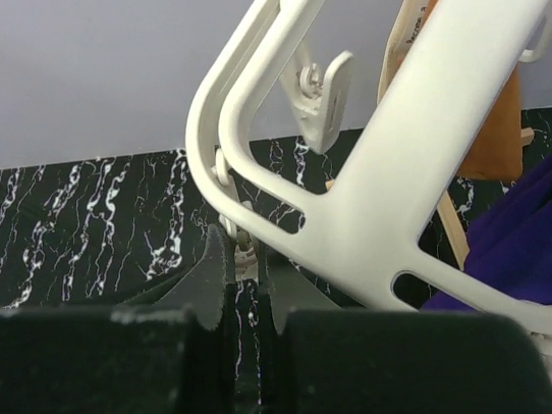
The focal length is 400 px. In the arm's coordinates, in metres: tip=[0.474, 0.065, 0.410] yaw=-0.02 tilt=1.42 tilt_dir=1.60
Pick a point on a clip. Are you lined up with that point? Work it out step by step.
Clip: pixel (241, 246)
Going straight down, the gripper lands at: (248, 236)
Offset right in the image ~ 0.002 m
Offset up in the image ~ -0.010 m
Image right, in the arm's axes = (cos(yaw), sin(yaw)) = (cos(-0.02), sin(-0.02)) = (1.000, -0.020)
Image up, in the arm's axes = (-sin(yaw), cos(yaw)) = (0.020, 1.000)
Move = offset right * image right + offset up * image up = 0.002 * (1.000, -0.020) + (-0.010) * (0.020, 1.000) = (0.002, -0.010) m
New position = tip + move = (0.474, 0.065) + (0.002, -0.010) = (0.476, 0.055) m
Length of the move = sqrt(0.002**2 + (-0.010)**2) = 0.010 m
Lined up (within 0.02 m)? 0.010 < 0.02, so yes
